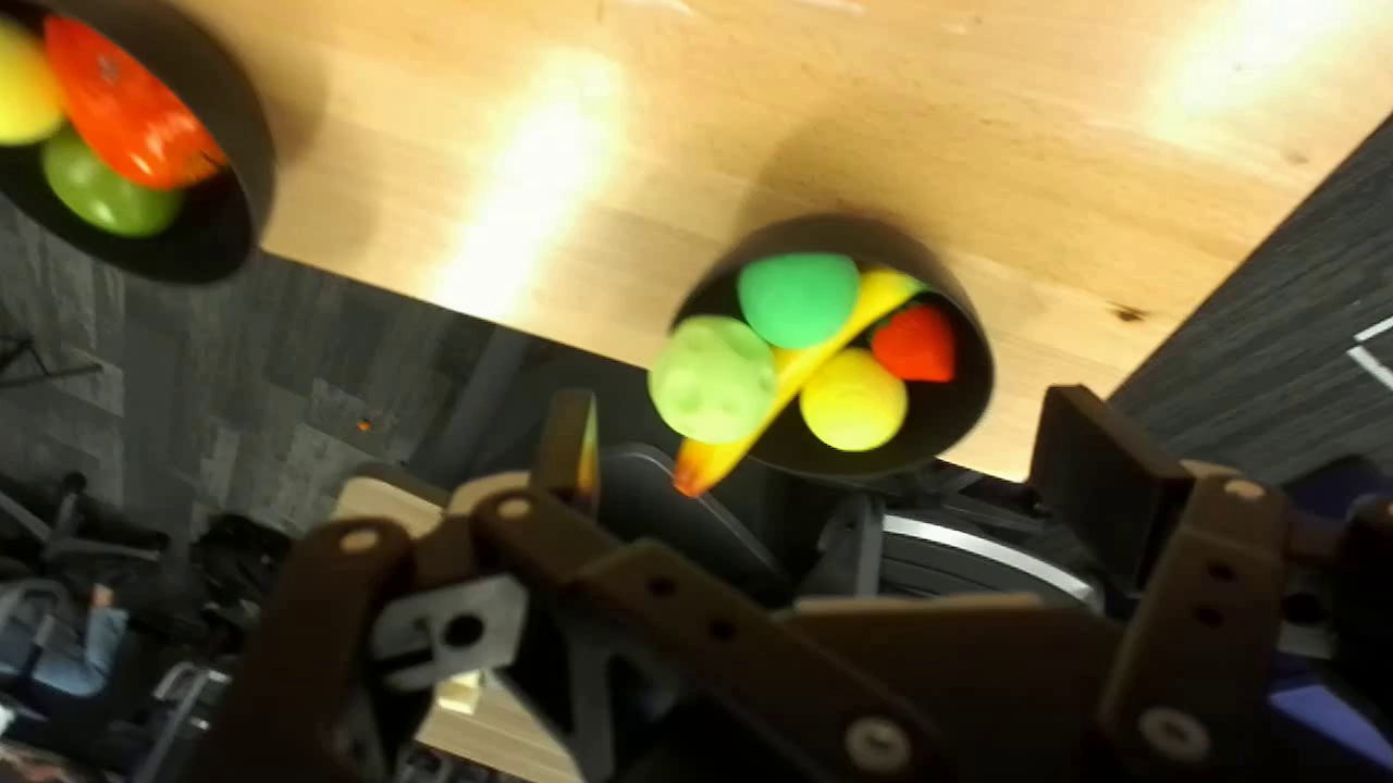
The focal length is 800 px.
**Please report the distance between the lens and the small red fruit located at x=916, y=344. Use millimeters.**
428

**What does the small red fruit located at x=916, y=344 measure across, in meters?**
0.04

